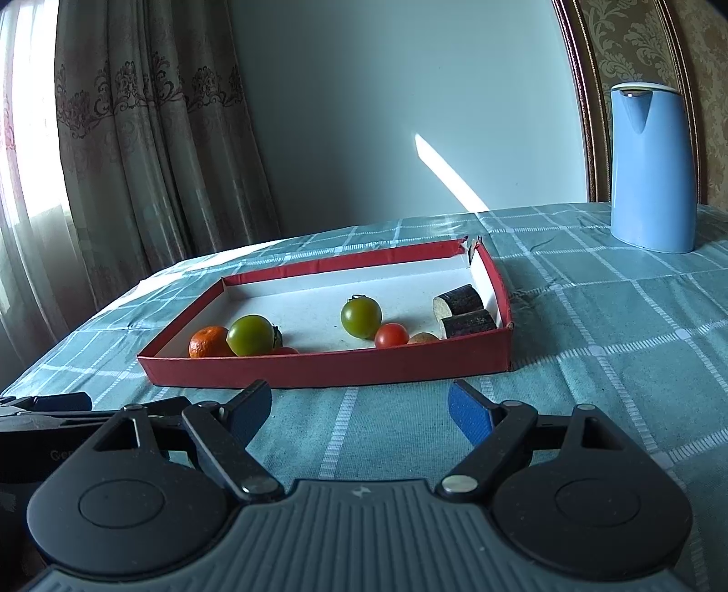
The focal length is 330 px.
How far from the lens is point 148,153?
32.63 inches

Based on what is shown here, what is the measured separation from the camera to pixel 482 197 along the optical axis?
3.419ft

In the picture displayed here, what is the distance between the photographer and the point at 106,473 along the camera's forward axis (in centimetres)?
4.8

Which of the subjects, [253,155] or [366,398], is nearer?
[366,398]

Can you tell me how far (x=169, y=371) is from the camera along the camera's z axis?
0.260 meters

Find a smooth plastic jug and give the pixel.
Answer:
(653, 169)

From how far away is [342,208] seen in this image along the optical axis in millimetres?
1289

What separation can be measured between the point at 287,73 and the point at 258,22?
12.47 inches

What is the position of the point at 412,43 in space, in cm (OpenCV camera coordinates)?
(17.3, -86.5, 88.7)

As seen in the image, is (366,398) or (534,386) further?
(366,398)

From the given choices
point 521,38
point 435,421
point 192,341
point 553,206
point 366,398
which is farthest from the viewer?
point 521,38

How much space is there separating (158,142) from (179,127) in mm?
90

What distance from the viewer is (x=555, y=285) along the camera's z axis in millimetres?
298

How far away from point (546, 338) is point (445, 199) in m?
0.964

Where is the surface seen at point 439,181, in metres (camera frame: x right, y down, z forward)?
(0.267, -0.412, 1.082)

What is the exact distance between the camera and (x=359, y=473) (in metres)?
0.166

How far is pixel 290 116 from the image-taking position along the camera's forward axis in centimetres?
118.7

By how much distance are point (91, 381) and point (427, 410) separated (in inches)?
14.72
